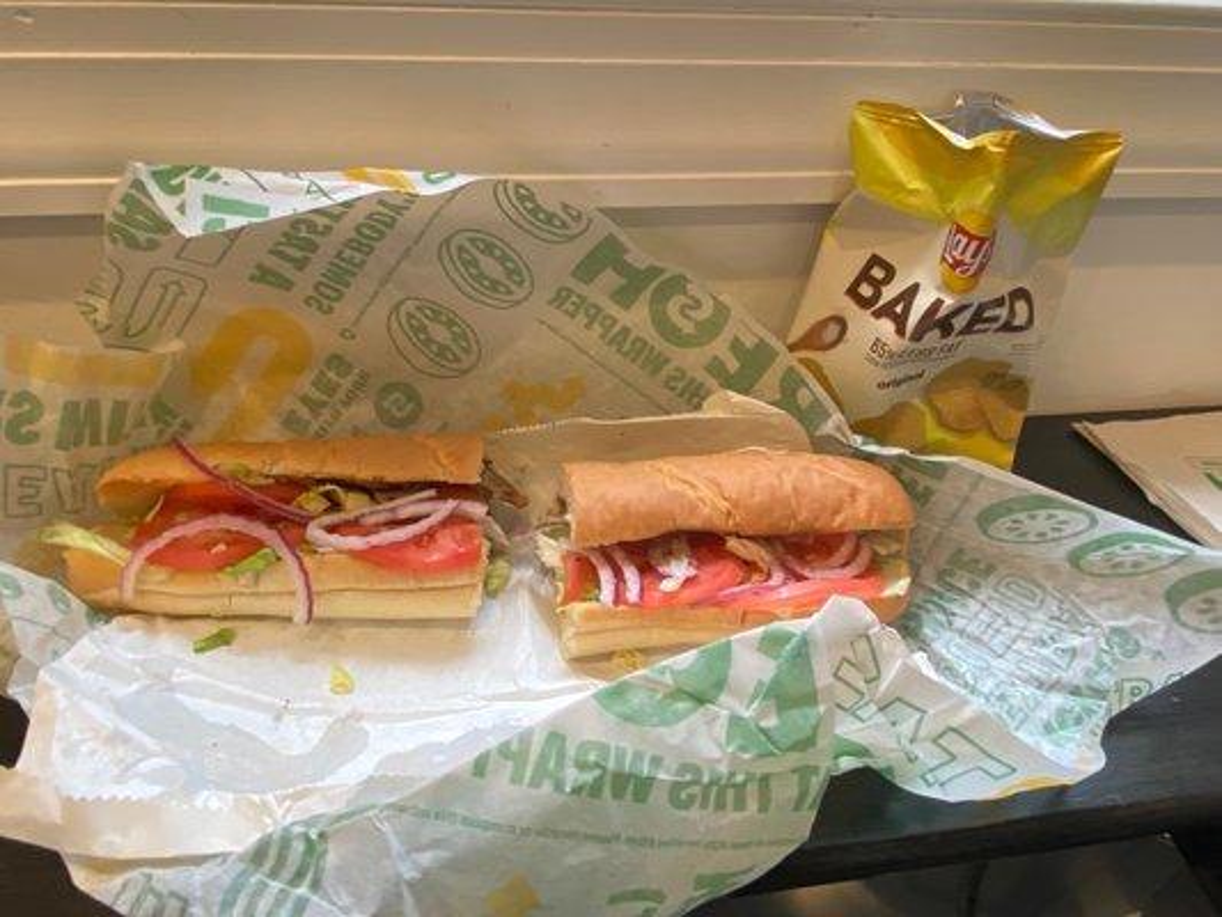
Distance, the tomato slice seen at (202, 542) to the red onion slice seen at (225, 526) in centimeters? 1.0
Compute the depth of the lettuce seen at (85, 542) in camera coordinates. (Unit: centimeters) 61.8
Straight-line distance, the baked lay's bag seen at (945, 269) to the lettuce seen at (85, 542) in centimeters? 33.1
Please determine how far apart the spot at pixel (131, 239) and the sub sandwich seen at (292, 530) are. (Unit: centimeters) 12.1
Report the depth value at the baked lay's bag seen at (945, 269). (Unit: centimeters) 65.5
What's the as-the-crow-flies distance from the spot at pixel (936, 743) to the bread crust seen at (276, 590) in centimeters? 24.3
